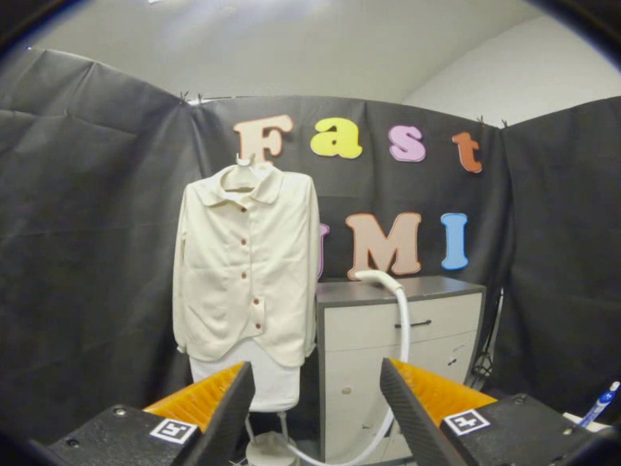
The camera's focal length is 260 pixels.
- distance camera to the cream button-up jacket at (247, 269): 705 mm
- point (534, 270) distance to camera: 980 mm
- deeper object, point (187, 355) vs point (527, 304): point (527, 304)
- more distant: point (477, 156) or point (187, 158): point (477, 156)
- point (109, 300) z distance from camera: 610 mm
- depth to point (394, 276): 1116 mm
